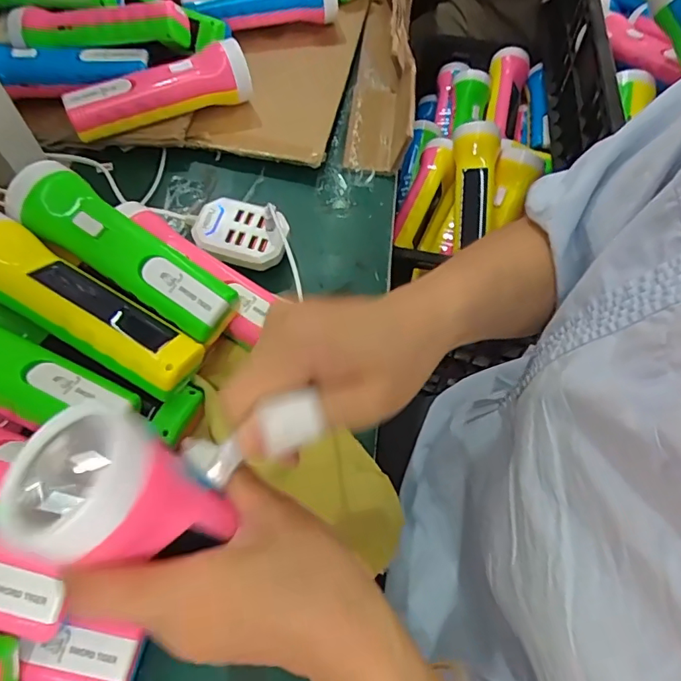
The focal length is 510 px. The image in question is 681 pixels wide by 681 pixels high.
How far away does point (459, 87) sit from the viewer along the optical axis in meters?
0.672

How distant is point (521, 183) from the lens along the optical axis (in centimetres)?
55.2

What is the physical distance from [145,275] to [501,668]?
327 millimetres

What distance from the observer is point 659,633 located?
0.180 metres

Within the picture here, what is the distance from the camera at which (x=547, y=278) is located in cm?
31.4

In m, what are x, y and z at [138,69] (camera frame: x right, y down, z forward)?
(-0.187, -0.251, 0.470)

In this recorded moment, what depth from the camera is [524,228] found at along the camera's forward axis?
343 mm

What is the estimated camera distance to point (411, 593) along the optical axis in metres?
0.413

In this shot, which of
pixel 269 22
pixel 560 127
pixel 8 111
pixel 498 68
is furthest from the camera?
pixel 498 68

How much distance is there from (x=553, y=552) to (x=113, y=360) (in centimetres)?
26.4

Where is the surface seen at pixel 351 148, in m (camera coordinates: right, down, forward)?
(0.010, -0.181, 0.478)

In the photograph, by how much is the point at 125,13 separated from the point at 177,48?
5.0 cm

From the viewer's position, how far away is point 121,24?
18.16 inches

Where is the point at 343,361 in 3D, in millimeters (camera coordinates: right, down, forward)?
(1, 8, 204)

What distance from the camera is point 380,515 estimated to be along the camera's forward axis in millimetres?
326

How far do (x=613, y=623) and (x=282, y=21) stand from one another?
600 millimetres

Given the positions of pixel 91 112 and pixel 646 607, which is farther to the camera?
pixel 91 112

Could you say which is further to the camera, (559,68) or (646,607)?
(559,68)

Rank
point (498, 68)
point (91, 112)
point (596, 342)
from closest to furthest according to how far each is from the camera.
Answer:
point (596, 342)
point (91, 112)
point (498, 68)

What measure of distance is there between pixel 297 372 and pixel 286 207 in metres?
0.290

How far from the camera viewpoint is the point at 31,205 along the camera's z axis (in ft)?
1.087

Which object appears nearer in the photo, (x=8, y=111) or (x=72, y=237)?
(x=72, y=237)
